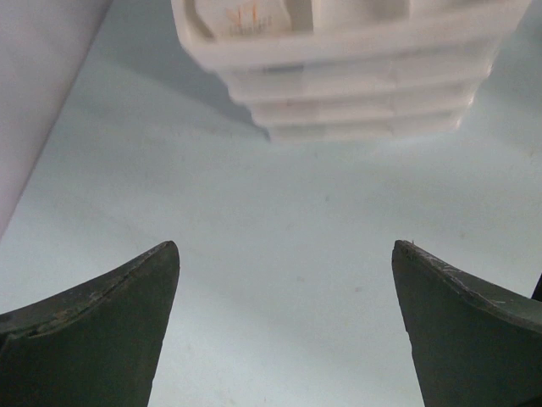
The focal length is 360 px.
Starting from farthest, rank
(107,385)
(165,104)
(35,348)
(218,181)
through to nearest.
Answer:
(165,104) → (218,181) → (107,385) → (35,348)

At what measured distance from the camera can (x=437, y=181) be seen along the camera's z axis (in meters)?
0.419

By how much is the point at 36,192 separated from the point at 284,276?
424 millimetres

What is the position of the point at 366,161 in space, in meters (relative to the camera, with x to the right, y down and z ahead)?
(0.118, -0.052, 0.446)

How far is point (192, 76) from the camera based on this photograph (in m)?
0.535

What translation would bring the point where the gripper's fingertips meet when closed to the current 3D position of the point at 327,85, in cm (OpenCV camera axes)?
(4.4, -12.3, 17.2)

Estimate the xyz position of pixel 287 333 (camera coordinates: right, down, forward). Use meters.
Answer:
(0.021, 0.160, 0.447)

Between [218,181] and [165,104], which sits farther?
[165,104]

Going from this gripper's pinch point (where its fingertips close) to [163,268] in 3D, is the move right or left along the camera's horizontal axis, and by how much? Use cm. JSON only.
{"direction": "left", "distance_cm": 4.4}

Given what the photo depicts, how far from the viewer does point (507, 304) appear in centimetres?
7.9

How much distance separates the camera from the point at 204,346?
47.6 cm

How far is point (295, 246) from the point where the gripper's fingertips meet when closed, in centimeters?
31.2

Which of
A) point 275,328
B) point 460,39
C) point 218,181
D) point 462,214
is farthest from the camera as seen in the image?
point 218,181

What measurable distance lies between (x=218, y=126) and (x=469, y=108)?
0.323 m

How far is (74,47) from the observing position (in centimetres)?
58.5

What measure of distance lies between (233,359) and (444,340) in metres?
0.410

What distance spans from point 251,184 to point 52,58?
1.211 feet

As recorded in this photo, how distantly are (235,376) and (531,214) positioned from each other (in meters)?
0.398

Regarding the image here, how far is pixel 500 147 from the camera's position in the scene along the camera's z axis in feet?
1.327

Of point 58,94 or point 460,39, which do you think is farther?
point 58,94

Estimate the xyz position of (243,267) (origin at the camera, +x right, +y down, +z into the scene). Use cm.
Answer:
(-3.5, 8.3, 47.4)

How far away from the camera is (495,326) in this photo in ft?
0.238

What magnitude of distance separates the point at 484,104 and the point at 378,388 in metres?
0.353

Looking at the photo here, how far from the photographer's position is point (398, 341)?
40.9 centimetres

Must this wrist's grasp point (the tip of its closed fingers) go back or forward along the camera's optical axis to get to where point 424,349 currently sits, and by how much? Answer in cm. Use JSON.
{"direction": "back", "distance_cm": 3.8}

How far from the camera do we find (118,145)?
557 millimetres

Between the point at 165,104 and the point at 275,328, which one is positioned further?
the point at 165,104
